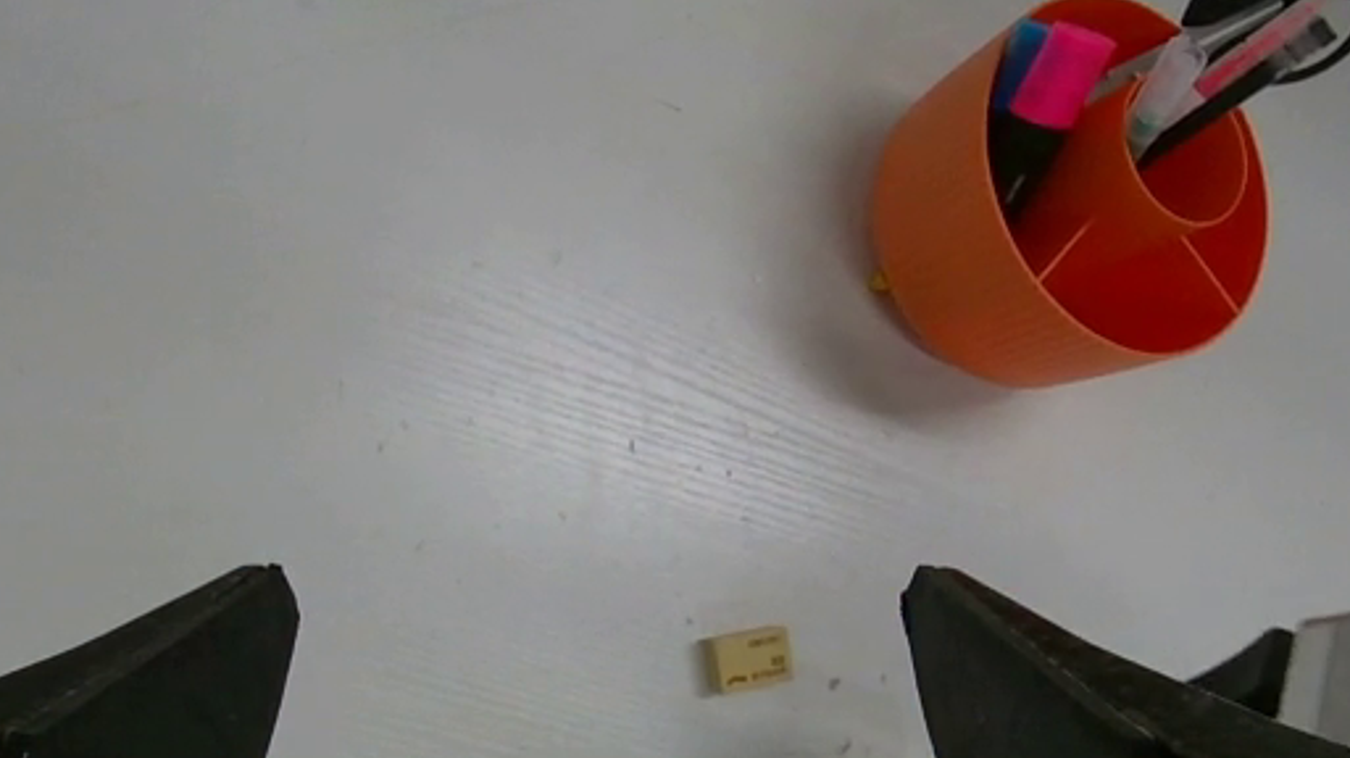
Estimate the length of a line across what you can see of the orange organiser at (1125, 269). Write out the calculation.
True size: about 16.1 cm
Edge pixels: (881, 169), (1254, 291)
Apparent size = sqrt((1254 - 881)^2 + (291 - 169)^2) = 392 px
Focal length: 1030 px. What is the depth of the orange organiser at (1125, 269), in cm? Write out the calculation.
Depth = focal length * true size / apparent size = 1030 * 16.1 / 392 = 42.3 cm
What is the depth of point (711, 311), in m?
0.428
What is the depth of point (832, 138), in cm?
46.2
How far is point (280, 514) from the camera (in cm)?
35.7
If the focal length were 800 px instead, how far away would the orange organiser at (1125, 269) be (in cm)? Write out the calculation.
Depth = focal length * true size / apparent size = 800 * 16.1 / 392 = 32.9 cm
